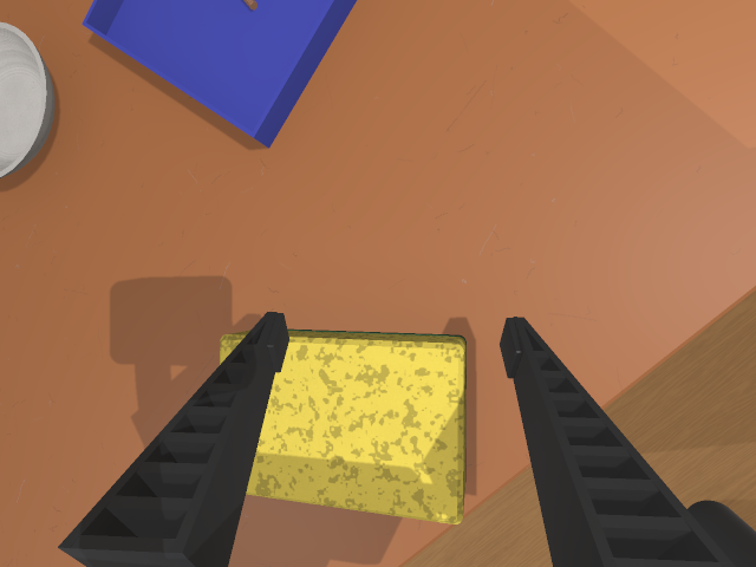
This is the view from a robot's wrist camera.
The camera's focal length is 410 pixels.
Am I closer to the sponge or to the bowl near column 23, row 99?
The sponge.
Do you need to move left to be aligned with point column 312, row 62? Write 1 for yes and 0 for no.
1
Along the gripper's pointing direction, how far is the fingertip plane from point column 553, row 235?
42 mm.
If the hand keeps moving straight where it points, how far until the fingertips are level with point column 312, row 62?
109 mm.
Based on this wrist cam shot, is point column 646, row 307 left of where the TCP is now? Write 1 for yes and 0 for no.
0
Guess how far point column 646, row 307 is from the lens.
163 mm.
